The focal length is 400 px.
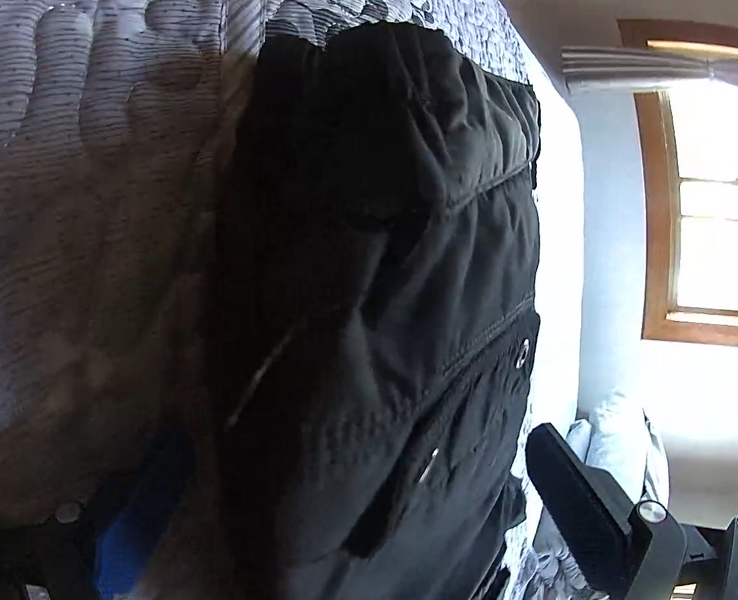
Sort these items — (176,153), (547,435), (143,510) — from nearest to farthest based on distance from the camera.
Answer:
(143,510) → (547,435) → (176,153)

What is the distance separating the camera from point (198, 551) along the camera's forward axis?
0.14m

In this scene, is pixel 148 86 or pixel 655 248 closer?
pixel 148 86

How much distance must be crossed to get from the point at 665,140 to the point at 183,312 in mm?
2284

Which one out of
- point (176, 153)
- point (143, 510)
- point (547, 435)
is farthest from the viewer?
point (176, 153)

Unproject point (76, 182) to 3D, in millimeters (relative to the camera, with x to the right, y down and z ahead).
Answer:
(-89, -38, 96)

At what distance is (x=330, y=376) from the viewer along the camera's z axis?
0.10 metres

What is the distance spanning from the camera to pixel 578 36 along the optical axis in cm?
153.3

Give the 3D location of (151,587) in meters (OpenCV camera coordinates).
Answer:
(-0.088, 0.116, 0.113)

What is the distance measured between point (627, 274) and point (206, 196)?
2.19 m

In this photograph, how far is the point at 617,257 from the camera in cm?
180.8

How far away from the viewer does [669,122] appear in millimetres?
1496

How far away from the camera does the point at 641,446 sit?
4.001ft

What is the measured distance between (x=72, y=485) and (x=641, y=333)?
92.99 inches

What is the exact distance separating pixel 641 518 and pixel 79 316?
0.16m

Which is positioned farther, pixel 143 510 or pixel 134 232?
pixel 134 232

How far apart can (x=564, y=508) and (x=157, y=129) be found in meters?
0.17

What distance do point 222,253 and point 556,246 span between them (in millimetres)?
837

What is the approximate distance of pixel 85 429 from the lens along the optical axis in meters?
0.10

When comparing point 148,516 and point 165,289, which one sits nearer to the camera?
point 148,516

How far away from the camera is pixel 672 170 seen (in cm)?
154.5

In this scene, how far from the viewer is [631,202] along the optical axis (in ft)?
5.56

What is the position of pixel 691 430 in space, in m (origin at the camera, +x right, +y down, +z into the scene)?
(1.888, 0.722, 1.675)
